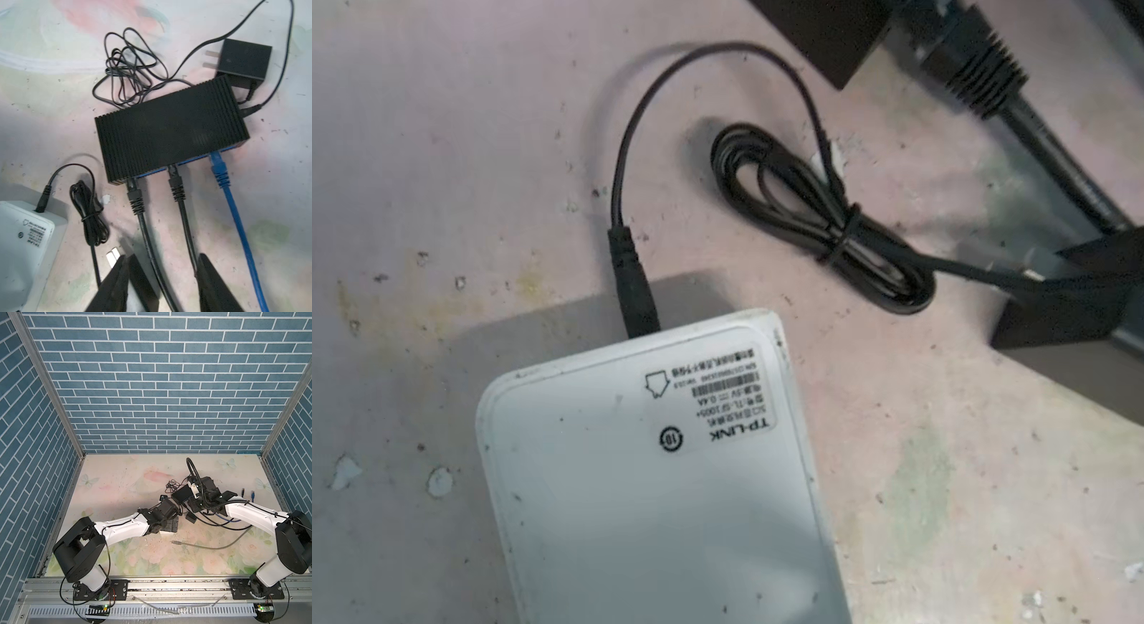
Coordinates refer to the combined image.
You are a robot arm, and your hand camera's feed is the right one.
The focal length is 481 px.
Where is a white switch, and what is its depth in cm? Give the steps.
Pixel: (684, 558)
Opposite edges: (517, 606), (827, 533)
Apparent size = sqrt((827 - 517)^2 + (606 - 533)^2) = 318 px
Real size: about 6.9 cm
Depth = focal length * real size / apparent size = 481 * 6.9 / 318 = 10.4 cm
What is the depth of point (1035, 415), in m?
0.14
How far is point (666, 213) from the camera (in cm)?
12.8
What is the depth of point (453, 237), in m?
0.12
